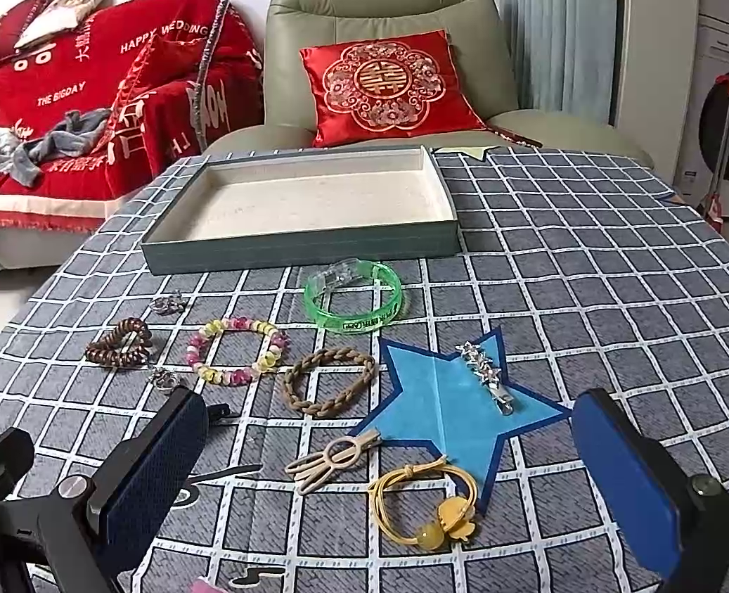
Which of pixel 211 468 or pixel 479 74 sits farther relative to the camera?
pixel 479 74

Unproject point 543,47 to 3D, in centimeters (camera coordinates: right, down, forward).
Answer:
(55.2, -77.0, 109.9)

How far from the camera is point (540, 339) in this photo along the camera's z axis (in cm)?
28.5

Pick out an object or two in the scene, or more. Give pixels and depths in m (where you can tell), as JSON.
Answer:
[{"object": "silver hair clip", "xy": [488, 378], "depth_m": 0.255}, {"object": "beige hair clip", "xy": [333, 456], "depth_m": 0.225}, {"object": "shallow grey tray", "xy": [301, 252], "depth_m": 0.369}, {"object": "yellow cord hair tie", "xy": [426, 505]}]

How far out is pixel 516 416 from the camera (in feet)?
0.78

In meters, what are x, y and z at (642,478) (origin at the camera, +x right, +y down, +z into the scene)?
(0.053, 0.037, 0.066)

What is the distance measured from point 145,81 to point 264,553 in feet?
4.13

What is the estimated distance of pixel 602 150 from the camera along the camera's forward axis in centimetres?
76.4

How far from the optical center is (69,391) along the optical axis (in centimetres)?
26.9

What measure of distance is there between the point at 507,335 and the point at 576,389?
6.4 cm

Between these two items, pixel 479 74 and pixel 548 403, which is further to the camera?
pixel 479 74

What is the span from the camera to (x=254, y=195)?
1.647 ft

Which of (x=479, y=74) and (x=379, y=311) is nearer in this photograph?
(x=379, y=311)

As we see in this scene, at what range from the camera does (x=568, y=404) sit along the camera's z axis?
24.0cm

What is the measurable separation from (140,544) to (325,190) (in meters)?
0.46

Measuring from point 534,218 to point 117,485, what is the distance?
0.44 metres

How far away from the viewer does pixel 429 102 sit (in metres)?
0.97

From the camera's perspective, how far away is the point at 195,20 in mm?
1325
